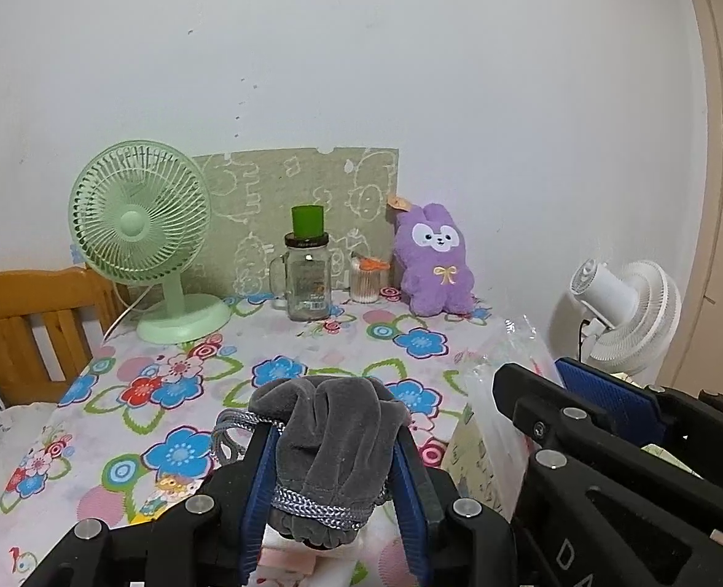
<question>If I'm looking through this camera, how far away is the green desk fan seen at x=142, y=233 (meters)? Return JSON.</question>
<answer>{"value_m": 0.434}</answer>
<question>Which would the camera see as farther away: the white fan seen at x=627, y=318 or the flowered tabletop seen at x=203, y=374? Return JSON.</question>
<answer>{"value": "white fan"}</answer>
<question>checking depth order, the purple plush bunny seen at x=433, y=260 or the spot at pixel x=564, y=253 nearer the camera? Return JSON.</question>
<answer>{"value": "purple plush bunny seen at x=433, y=260"}</answer>
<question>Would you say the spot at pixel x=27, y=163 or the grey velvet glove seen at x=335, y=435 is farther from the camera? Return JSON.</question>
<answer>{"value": "spot at pixel x=27, y=163"}</answer>
